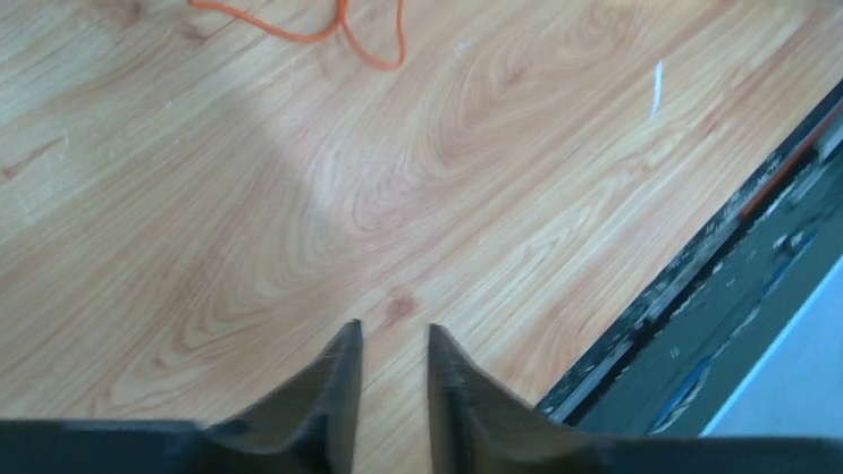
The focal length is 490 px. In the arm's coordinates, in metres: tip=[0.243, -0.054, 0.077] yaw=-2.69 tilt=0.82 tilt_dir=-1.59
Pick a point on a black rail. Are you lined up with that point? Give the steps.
Black rail: pixel (749, 261)
Where the gripper would land if lowered straight down: (318, 287)
Offset right in the picture: about 0.352 m
Offset up in the picture: about -0.008 m (measured in the arm's xy plane; from this camera angle, the point appears above the landing spot)
Picture right, in the arm's axes = (cos(yaw), sin(yaw)) = (cos(-2.69), sin(-2.69)) = (-0.900, -0.436)
Picture up, in the arm's axes = (-sin(yaw), cos(yaw)) = (0.436, -0.900)
Move = offset right * picture right + offset up * picture up = 0.352 * (-0.900, -0.436) + (-0.008) * (0.436, -0.900) = (-0.320, -0.146) m
New position = tip + move = (0.243, -0.054) + (-0.320, -0.146) = (-0.077, -0.200) m
Distance to move = sqrt((-0.320)^2 + (-0.146)^2) = 0.352 m
Lined up (within 0.02 m)? 0.352 >= 0.02, so no
